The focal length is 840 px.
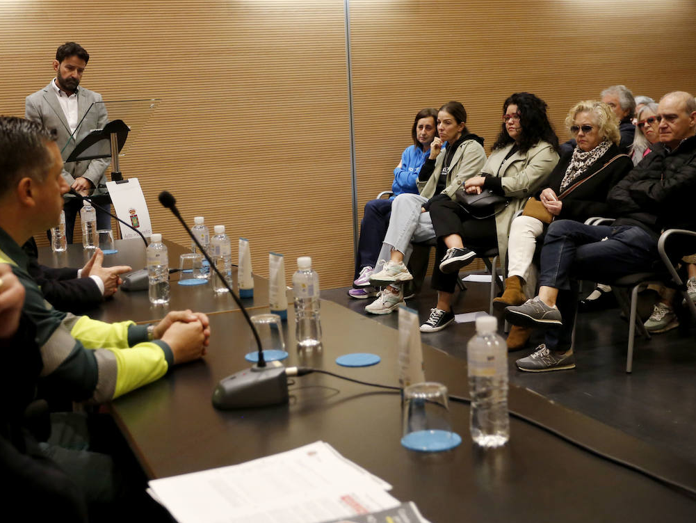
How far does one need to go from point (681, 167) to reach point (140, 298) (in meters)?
2.76

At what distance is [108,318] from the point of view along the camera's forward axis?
2.47 meters

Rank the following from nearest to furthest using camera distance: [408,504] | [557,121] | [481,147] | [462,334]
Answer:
1. [408,504]
2. [462,334]
3. [481,147]
4. [557,121]

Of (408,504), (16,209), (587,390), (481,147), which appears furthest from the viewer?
(481,147)

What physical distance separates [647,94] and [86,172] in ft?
15.4

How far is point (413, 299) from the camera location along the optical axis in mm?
5569

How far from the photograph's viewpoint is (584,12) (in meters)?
6.87

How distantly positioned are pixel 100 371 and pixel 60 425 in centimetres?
53

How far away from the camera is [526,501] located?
3.90 ft

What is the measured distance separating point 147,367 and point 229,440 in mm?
411

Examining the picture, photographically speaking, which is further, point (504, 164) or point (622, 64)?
point (622, 64)

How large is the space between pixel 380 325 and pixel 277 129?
418 cm

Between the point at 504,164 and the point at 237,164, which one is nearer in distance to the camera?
the point at 504,164

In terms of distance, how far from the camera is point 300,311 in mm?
2166

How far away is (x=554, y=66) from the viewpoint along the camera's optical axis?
22.3ft

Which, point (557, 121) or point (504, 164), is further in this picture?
point (557, 121)

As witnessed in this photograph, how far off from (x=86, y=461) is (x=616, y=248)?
2844mm

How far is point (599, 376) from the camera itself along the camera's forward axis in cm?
385

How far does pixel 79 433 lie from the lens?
7.01 ft

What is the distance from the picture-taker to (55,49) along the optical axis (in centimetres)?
558

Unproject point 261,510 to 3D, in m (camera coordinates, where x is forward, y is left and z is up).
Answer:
(1.20, 0.12, -0.36)

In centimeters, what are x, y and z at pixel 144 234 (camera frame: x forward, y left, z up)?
(409, 99, 13)

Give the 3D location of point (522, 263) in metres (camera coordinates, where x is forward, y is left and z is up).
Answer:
(4.31, -0.89, -0.01)
